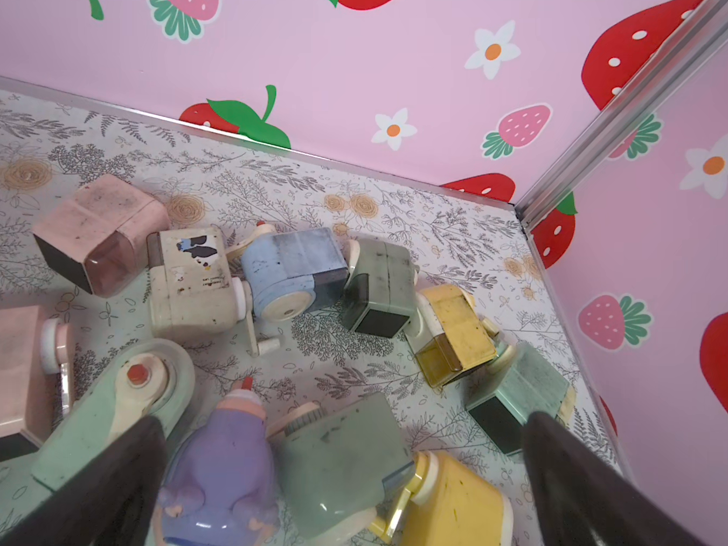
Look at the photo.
Relative to the end effector, the purple sharpener @ (216, 475) falls on the left.
Aligning the fingers with the purple sharpener @ (216, 475), as seen in the wrist camera, takes a vertical move of 11.1 centimeters down.
